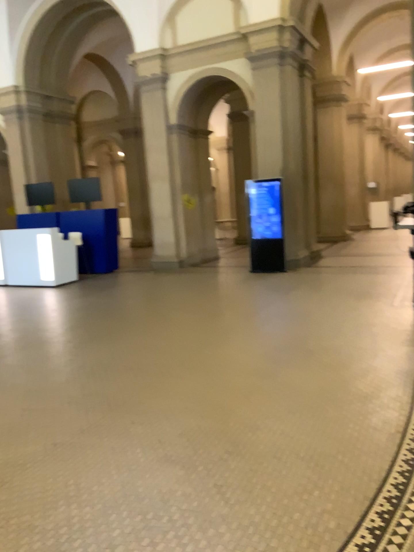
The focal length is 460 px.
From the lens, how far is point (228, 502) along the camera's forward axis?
2203 mm

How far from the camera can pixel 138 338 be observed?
4.98 metres

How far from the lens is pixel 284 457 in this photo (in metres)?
2.55

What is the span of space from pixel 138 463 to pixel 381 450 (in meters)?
1.35

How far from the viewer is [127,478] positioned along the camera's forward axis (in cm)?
245

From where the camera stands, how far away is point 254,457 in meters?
2.57

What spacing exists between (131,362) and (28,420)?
3.93 feet

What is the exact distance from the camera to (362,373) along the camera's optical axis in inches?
143

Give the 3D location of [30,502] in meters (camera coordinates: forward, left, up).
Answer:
(2.32, 0.89, -1.14)

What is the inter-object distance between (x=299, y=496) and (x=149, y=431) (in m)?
1.10

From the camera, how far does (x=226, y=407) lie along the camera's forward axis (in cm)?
322

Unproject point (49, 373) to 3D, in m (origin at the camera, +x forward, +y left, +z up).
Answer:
(4.12, 1.41, -0.88)

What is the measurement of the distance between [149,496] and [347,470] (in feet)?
3.36

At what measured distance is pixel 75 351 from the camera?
467 centimetres

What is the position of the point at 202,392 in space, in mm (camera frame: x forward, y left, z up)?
(3500, 39, -894)

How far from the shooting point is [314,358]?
4.05 m
